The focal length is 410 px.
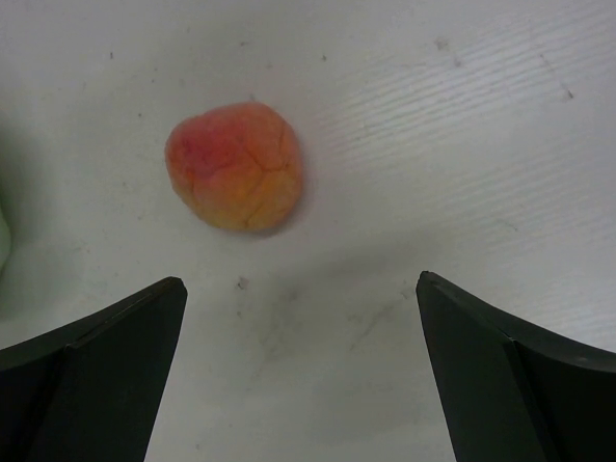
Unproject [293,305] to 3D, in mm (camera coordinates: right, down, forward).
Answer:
(-9, 44, 240)

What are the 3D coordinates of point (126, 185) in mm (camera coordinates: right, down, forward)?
(-113, -29, 255)

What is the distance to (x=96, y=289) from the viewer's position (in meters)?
0.27

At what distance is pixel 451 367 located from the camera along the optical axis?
0.368 ft

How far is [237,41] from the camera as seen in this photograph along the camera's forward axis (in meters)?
0.23

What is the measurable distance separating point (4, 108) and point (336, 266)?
0.24m

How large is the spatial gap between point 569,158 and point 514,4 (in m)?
0.08

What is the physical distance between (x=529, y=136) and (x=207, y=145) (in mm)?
158

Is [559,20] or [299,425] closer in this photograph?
[559,20]

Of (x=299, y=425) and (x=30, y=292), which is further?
(x=30, y=292)

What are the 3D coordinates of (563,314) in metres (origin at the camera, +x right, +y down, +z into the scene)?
(0.133, 0.043, 0.209)

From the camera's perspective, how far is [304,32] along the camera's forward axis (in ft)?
0.73

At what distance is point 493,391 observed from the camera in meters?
0.09

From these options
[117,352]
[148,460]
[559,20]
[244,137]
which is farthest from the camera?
[148,460]

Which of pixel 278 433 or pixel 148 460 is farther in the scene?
pixel 148 460

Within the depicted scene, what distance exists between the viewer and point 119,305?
112 mm

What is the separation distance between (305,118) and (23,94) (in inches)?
7.45

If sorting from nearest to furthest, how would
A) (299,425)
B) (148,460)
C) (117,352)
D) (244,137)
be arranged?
1. (117,352)
2. (244,137)
3. (299,425)
4. (148,460)

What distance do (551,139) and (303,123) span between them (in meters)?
0.13

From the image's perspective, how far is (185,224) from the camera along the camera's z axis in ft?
0.82

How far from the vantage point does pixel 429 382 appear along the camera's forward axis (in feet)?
0.75

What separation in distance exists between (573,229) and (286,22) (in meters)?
0.19

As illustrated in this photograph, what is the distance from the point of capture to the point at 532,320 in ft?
0.70
